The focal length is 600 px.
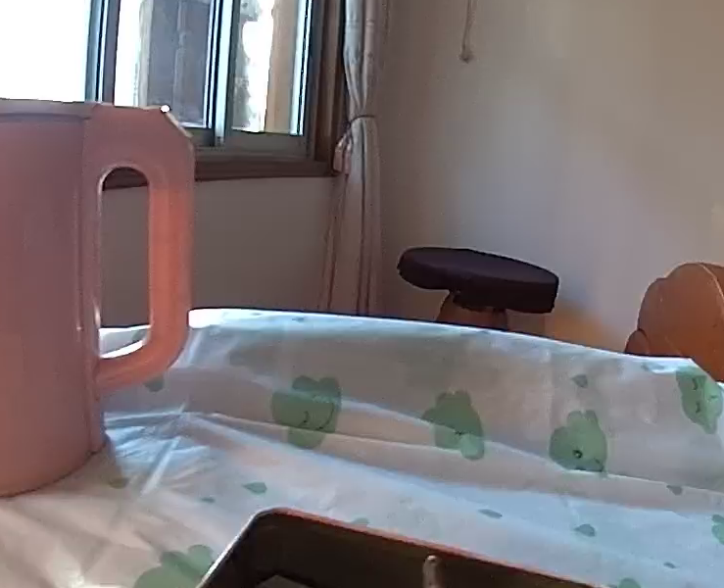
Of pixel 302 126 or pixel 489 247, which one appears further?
pixel 489 247

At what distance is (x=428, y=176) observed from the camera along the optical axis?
254.9 cm

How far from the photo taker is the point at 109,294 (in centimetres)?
134.2

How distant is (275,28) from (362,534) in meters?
2.144

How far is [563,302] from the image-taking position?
7.992 feet

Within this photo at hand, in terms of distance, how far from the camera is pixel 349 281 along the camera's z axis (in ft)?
7.867

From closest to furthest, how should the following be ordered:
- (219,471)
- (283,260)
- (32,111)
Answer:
(32,111), (219,471), (283,260)

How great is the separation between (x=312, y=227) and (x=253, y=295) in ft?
1.426

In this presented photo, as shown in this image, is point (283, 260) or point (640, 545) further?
point (283, 260)

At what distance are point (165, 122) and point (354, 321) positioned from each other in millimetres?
198

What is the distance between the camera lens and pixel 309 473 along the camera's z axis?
0.321 metres

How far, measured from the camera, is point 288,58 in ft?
7.090

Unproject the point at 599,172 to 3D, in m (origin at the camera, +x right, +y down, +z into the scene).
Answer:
(0.971, -0.541, 2.323)

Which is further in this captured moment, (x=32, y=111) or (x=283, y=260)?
(x=283, y=260)

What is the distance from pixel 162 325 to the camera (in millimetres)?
331

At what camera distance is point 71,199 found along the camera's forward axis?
28.6 cm

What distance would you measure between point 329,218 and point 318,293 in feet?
1.013

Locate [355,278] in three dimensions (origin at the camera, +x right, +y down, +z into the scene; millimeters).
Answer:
(-26, -61, 2386)

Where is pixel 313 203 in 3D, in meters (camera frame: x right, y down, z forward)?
(-0.179, -0.349, 2.270)

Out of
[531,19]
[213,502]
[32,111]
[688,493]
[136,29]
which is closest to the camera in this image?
[32,111]

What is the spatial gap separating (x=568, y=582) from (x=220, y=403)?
248 millimetres

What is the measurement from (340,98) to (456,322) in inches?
38.71

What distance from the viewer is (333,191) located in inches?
94.15
